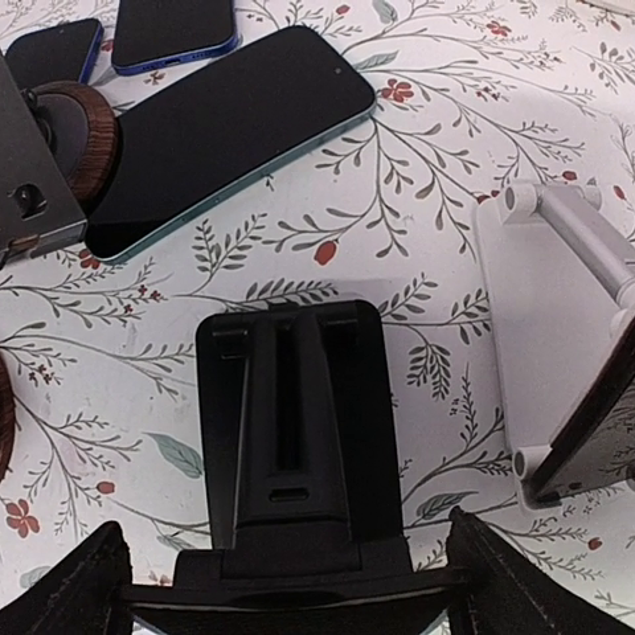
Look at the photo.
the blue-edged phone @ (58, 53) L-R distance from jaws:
left: 13.0 centimetres
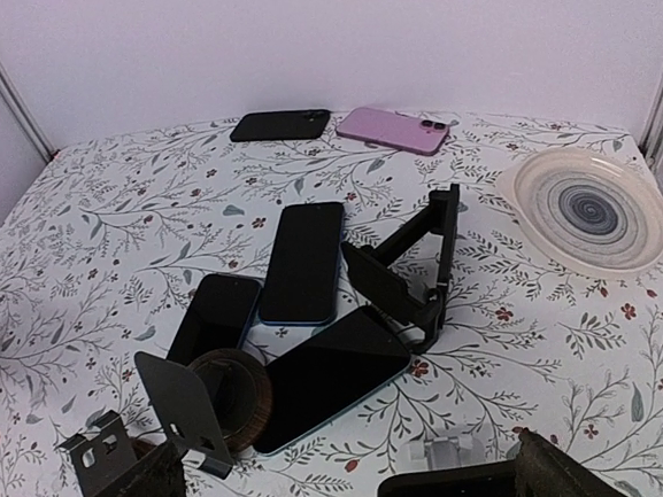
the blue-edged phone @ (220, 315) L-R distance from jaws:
left: 11.8 centimetres
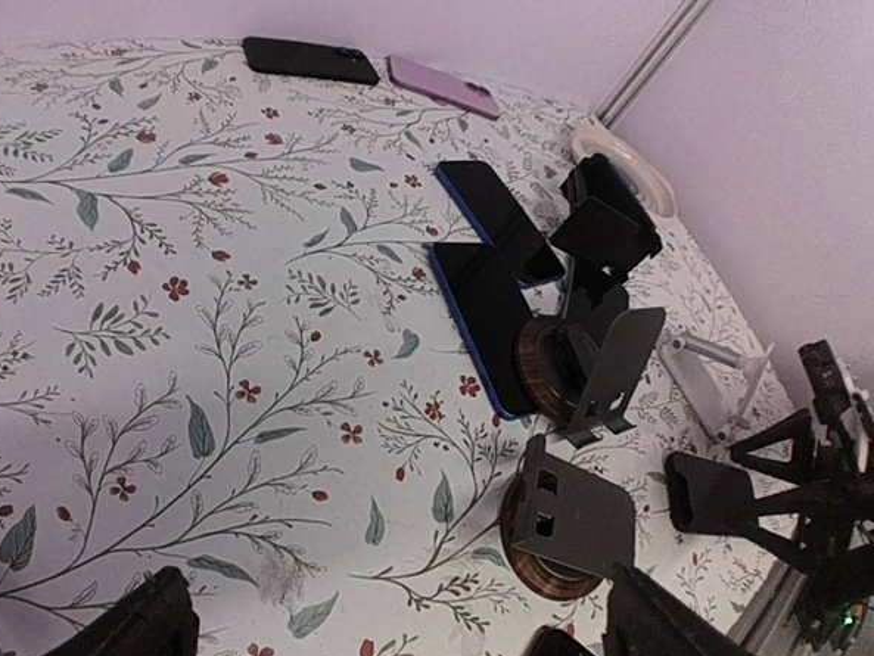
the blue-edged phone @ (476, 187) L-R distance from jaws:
right: 7.1 centimetres
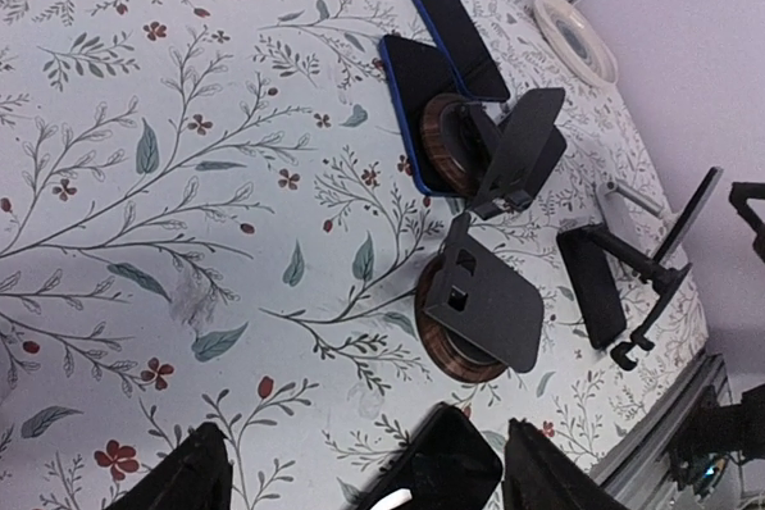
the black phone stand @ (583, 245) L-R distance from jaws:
right: 20.6 centimetres
